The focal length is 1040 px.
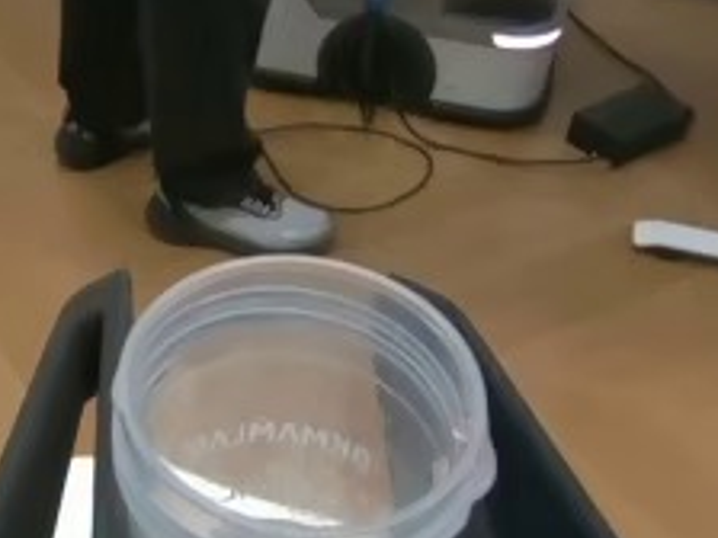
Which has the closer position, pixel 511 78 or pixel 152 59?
pixel 152 59

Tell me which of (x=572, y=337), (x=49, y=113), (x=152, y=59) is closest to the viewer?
(x=152, y=59)

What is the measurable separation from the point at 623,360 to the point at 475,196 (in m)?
0.387

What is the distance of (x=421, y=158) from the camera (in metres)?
1.789

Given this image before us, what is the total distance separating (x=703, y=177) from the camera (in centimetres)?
184.3

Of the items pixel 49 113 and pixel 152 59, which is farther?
pixel 49 113

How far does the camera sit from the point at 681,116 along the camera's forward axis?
1.886 m

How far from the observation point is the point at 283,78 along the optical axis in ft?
6.219

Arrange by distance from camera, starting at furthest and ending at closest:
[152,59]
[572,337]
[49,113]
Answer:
[49,113] → [572,337] → [152,59]

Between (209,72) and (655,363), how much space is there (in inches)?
27.97

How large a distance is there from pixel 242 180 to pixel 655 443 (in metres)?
0.650

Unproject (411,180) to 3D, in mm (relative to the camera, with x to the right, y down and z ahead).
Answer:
(77, -140, 1737)

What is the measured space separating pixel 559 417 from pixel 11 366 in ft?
2.330

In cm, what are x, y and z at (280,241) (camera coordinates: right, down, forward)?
(-11.6, -3.8, 149.9)

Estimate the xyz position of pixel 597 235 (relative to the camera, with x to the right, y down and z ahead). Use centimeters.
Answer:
(35.4, -4.7, 167.9)

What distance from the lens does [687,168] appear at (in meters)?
1.863

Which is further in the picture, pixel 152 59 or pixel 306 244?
pixel 306 244

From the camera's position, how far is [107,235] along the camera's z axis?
153.2 cm

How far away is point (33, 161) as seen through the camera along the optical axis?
1655 millimetres

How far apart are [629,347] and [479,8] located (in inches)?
25.16

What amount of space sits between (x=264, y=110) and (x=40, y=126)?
0.394 meters

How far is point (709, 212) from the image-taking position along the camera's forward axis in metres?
1.770

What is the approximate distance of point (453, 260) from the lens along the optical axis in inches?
62.74
